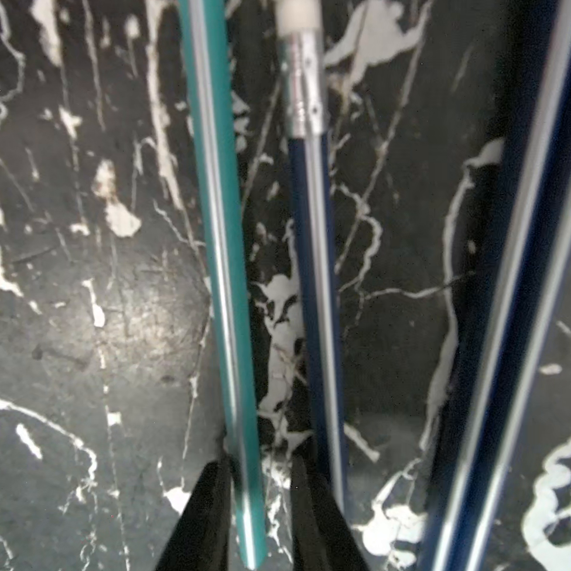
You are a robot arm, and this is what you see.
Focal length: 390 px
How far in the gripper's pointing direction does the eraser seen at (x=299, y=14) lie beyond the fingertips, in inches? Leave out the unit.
0.3
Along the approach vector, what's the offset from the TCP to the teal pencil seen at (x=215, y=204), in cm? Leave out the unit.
0.6
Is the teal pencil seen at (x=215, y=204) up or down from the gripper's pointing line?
up
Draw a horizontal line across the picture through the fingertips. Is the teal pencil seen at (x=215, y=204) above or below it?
above
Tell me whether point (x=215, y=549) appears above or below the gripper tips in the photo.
below
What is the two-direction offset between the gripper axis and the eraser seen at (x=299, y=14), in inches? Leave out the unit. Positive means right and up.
0.2, 3.6
